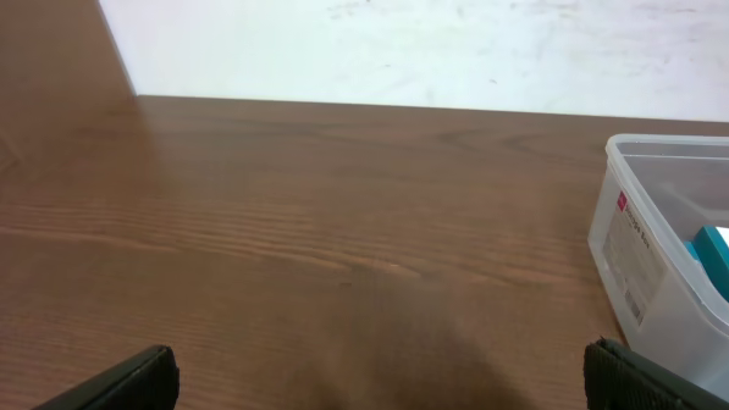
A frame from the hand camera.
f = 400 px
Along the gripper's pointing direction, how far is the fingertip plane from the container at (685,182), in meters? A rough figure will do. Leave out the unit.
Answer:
0.24
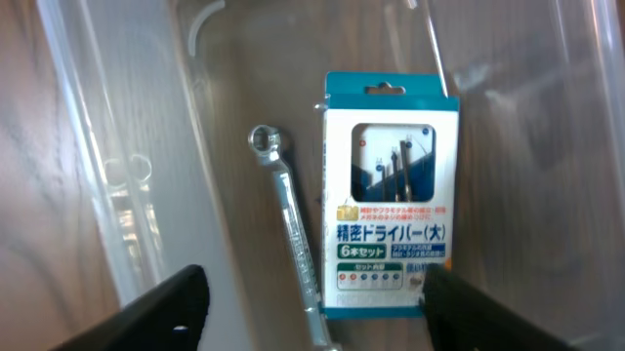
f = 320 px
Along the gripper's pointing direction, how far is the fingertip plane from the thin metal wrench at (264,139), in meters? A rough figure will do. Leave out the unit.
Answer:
0.12
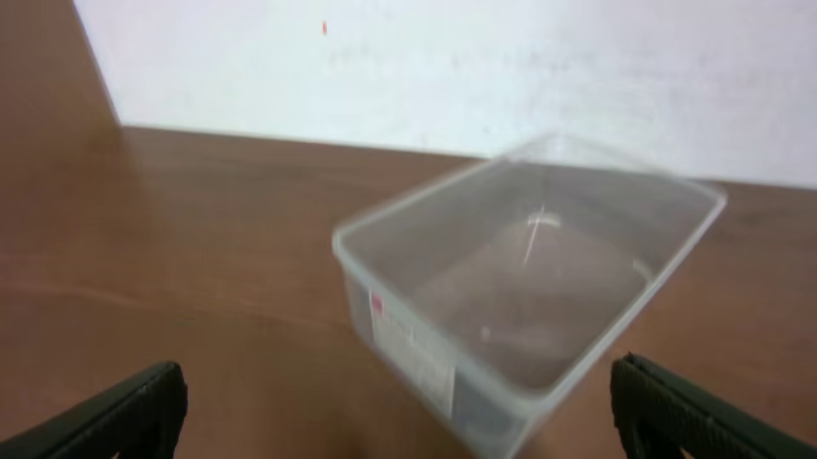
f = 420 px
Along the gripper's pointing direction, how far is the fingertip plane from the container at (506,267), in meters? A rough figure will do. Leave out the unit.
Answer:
0.30
